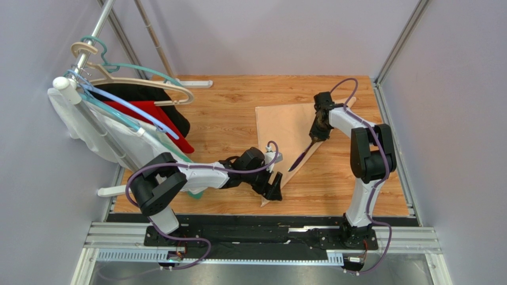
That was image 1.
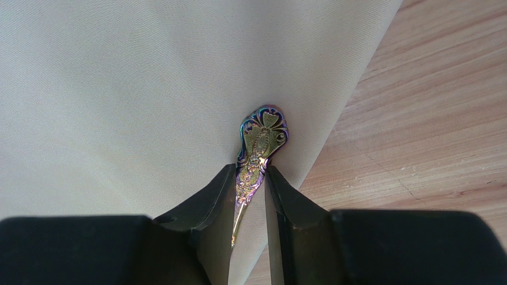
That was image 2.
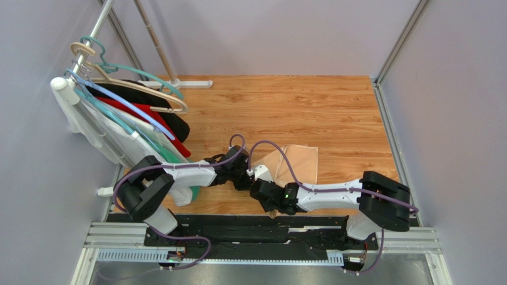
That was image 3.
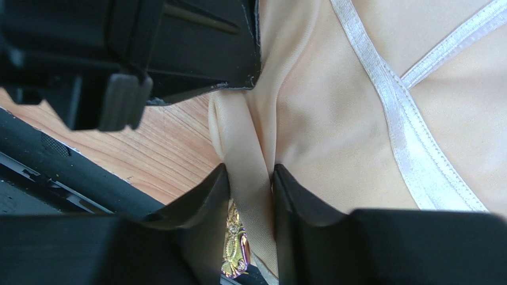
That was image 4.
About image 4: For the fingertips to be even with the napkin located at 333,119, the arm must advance 0.02 m.
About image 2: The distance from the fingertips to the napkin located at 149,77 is 0.07 m.
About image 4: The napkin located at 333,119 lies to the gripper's right.
